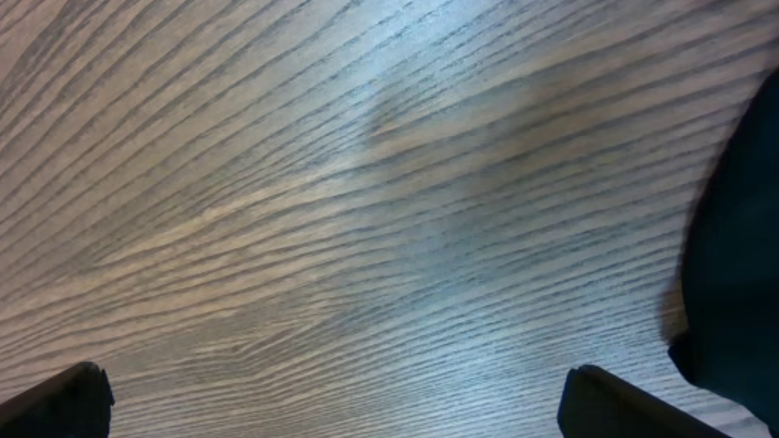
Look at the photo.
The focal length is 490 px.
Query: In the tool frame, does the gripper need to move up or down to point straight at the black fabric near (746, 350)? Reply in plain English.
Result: The gripper should go down.
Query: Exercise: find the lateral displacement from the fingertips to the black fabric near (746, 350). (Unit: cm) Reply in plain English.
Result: From here, 15.0 cm to the right.
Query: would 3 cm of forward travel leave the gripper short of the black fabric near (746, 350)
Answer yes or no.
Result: yes
